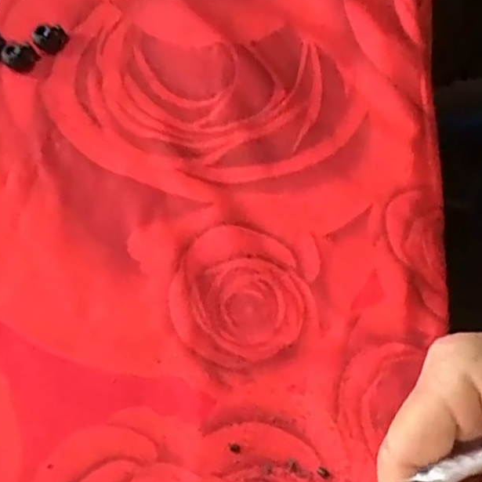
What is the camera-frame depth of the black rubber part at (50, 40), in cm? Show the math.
Edges: (31, 38), (68, 38)
Real span across the line of sight: about 2.3 cm
Apparent span = 68 - 31 = 37 px
Focal length: about 630 px
Distance = focal length * real span / apparent span = 630 * 2.3 / 37 = 39.2 cm
